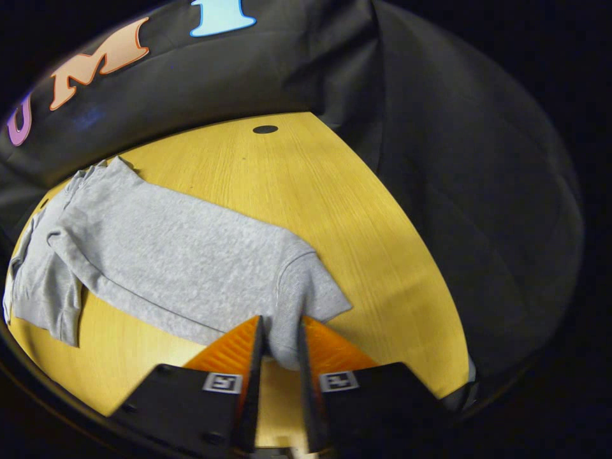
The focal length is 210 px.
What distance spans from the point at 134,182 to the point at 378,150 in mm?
766

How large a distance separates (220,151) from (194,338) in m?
0.34

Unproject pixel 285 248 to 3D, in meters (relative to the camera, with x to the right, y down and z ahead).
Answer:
(-0.019, 0.021, 0.196)

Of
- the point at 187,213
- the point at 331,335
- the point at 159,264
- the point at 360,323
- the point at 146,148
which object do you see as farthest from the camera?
the point at 146,148

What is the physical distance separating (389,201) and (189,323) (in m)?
0.28

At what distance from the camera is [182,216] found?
22.1 centimetres

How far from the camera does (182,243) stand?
19.6 centimetres

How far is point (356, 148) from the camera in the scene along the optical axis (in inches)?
26.70

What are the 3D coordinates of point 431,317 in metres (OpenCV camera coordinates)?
(0.126, 0.094, 0.154)

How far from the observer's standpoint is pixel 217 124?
44.8cm

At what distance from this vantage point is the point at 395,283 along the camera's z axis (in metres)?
0.18

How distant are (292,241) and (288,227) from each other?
2.4 cm

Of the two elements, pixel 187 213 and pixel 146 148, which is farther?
pixel 146 148

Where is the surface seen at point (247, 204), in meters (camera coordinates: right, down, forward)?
(-0.070, -0.035, 0.238)

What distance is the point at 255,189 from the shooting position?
0.840ft

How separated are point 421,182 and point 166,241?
67.7 centimetres

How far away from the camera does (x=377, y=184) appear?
0.28m

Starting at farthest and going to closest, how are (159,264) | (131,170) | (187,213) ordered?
(131,170), (187,213), (159,264)

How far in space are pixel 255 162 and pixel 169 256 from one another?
8.11 inches

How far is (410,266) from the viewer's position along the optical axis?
19.3 cm

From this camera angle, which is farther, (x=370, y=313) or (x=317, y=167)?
(x=317, y=167)

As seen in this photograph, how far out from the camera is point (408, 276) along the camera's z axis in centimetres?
18.5

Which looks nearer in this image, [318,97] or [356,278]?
[356,278]
